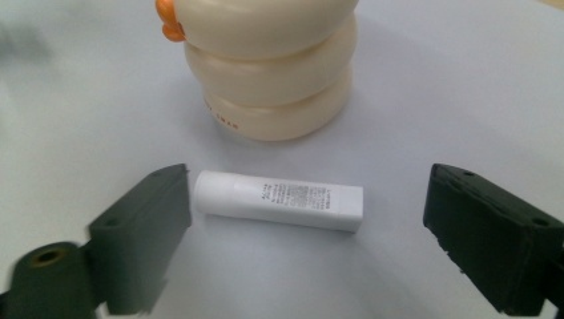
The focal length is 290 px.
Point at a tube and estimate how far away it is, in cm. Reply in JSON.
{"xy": [280, 200], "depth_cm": 14.6}
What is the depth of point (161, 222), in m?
0.077
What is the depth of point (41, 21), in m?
0.316
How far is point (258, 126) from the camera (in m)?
0.173
